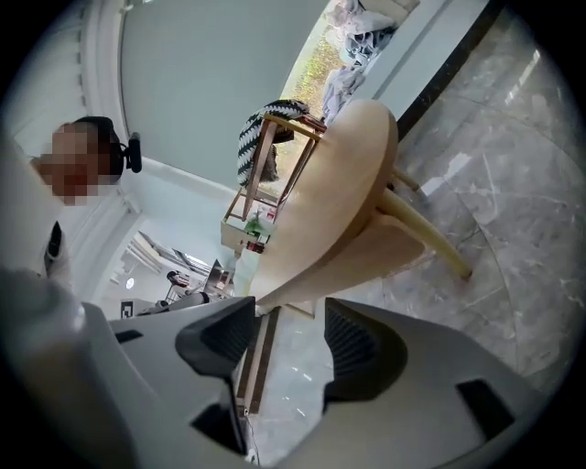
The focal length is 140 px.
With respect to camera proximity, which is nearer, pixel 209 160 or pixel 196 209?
pixel 209 160

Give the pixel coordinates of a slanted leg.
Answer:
[417, 231]

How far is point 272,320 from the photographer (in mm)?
1419

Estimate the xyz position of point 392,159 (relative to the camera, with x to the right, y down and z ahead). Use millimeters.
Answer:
(98, -71, 109)

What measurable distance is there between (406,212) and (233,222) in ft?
5.34

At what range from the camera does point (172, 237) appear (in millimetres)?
2323

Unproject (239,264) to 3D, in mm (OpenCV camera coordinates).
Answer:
(-773, 473, 1929)

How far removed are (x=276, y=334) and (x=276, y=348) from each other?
0.15 m

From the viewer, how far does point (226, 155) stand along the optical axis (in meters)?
1.09

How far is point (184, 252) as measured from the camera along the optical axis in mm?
2864

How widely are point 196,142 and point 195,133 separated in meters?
0.09

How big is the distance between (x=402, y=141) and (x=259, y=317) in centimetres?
226.0

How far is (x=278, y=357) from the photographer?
3.452ft

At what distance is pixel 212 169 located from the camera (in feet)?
4.04

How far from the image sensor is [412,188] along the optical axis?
0.49m

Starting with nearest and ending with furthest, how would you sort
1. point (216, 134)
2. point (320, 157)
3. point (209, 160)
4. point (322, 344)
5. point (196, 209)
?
point (320, 157), point (322, 344), point (216, 134), point (209, 160), point (196, 209)

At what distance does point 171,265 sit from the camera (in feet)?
18.39

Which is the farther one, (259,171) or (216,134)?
(216,134)
